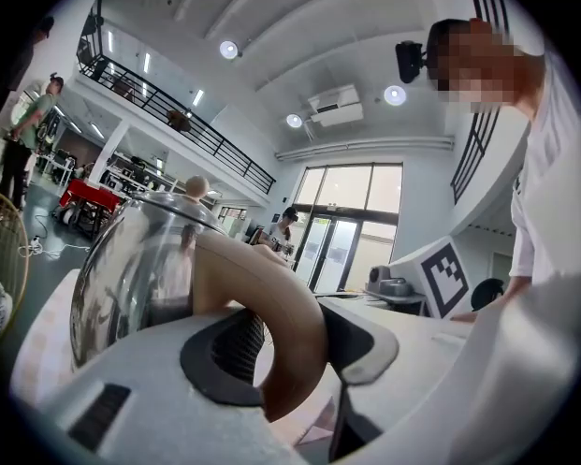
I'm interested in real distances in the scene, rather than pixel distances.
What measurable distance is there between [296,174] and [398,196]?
368.4 centimetres

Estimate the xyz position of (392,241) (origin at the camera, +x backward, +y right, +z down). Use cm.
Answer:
(-316.0, 260.6, 24.0)

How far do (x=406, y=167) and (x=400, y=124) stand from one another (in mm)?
1654

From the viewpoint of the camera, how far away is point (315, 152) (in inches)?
189.36

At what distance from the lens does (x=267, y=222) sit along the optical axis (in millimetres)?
5432

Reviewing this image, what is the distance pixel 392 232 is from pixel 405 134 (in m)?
3.170

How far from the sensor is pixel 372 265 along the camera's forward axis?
10.792ft

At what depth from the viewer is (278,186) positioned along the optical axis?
18.736ft

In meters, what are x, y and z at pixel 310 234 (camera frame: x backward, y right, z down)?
(-4.534, 0.636, 0.060)

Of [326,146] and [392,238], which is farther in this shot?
[326,146]

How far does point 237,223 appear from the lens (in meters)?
5.399

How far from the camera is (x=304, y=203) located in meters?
4.997

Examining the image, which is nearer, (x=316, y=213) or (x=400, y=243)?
(x=400, y=243)

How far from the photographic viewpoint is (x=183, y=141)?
2833 millimetres

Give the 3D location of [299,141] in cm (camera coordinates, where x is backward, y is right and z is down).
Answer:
(-562.7, 41.8, -403.0)

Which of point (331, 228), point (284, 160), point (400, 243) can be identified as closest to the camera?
point (400, 243)

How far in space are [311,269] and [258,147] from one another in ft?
16.393

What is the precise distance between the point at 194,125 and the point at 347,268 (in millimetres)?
6339

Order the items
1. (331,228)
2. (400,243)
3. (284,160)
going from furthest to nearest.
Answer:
(284,160)
(331,228)
(400,243)

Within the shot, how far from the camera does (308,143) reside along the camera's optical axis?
522.5cm

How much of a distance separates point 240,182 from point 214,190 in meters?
1.807

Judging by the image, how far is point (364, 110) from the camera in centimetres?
338.5

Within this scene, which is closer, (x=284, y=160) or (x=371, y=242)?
(x=371, y=242)
